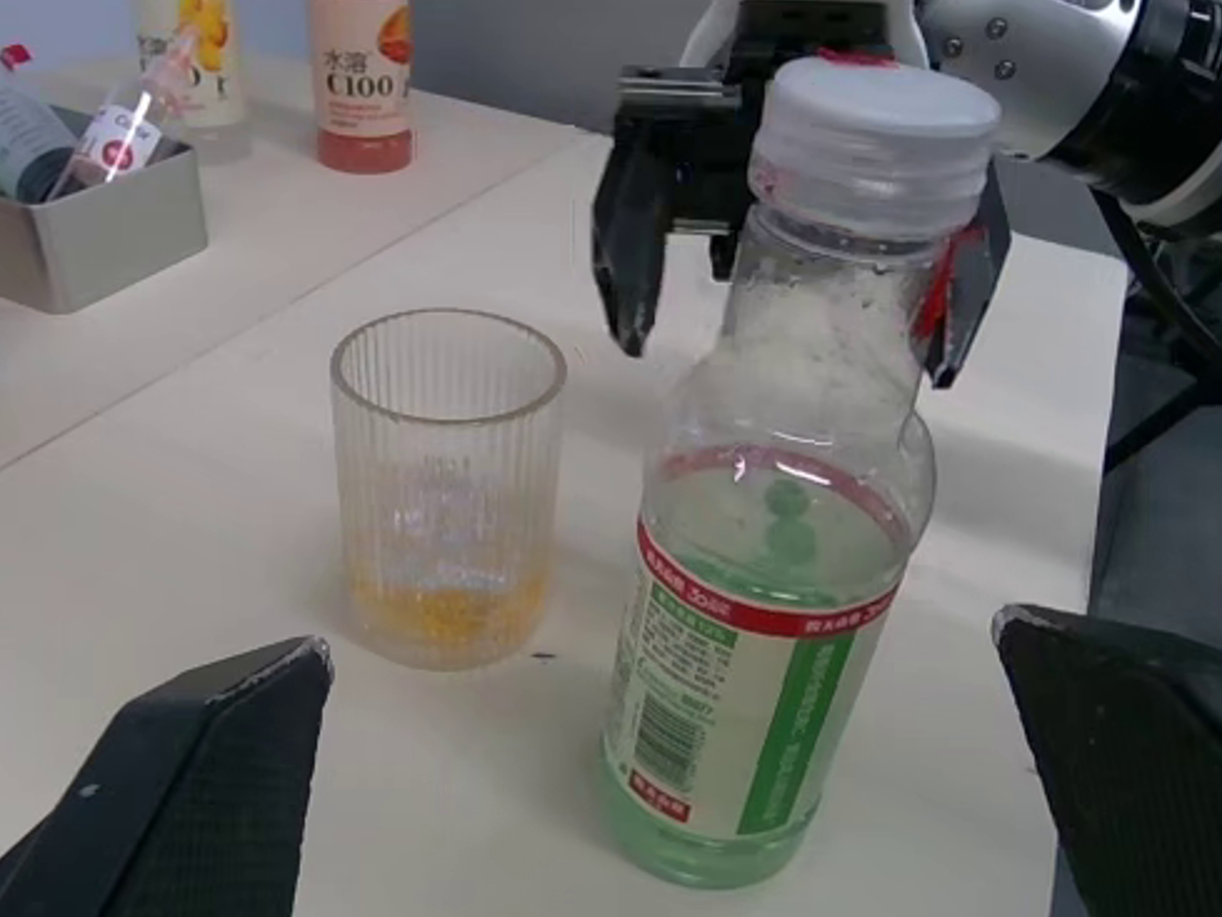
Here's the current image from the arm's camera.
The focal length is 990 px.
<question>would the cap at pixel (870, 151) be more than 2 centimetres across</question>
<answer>Yes</answer>
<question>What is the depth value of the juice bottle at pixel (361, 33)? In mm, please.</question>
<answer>Its depth is about 595 millimetres.</answer>
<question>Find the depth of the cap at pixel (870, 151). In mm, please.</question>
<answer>158 millimetres.</answer>
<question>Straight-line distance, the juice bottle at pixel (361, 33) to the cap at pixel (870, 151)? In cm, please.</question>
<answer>Roughly 53.6 centimetres in a straight line.</answer>
